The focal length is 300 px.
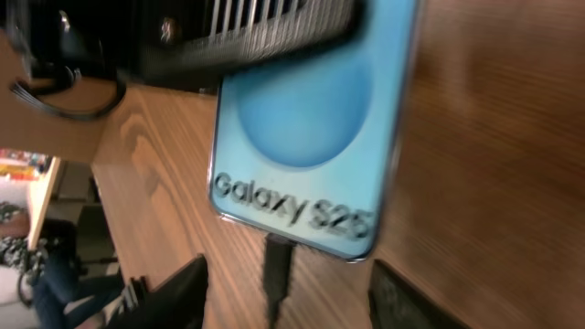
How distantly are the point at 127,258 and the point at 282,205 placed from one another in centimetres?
44.9

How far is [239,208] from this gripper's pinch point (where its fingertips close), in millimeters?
33

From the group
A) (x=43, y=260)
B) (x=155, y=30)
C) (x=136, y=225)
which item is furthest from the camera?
(x=43, y=260)

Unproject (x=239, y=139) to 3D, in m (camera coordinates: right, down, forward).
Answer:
(-0.019, -0.009, 0.113)

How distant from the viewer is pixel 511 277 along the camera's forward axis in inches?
5.46

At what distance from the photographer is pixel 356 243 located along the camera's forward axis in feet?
0.30

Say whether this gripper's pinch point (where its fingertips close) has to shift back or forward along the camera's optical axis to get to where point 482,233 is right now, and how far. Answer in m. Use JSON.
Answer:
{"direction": "forward", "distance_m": 0.054}

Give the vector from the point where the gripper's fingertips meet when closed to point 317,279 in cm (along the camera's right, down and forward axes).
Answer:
(2.0, 4.8, 11.8)

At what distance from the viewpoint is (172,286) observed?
0.07 metres

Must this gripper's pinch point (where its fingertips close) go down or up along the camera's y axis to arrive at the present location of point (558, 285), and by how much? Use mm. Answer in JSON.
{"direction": "down", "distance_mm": 18}

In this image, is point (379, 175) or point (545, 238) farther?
point (545, 238)

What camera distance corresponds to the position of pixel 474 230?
5.95 inches

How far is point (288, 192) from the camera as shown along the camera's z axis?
0.10 meters

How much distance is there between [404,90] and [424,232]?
11.3cm

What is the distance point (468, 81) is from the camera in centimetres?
16.3

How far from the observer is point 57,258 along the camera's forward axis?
1830 mm

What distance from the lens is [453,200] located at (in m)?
0.16

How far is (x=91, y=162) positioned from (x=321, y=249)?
2.363ft

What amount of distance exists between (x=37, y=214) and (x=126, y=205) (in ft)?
5.55

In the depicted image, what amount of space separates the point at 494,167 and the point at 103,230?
2.47 meters

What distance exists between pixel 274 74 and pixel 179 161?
31.1 cm

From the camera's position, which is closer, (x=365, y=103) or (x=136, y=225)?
(x=365, y=103)

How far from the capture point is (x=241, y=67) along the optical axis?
90mm

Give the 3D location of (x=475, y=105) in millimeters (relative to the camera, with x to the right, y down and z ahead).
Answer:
(101, -31, 159)

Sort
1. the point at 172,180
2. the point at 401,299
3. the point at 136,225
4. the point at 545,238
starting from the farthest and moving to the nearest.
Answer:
the point at 136,225 > the point at 172,180 > the point at 545,238 > the point at 401,299

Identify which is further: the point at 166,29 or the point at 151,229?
the point at 151,229

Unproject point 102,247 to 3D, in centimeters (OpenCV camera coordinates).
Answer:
(-135.1, 60.5, 212.6)
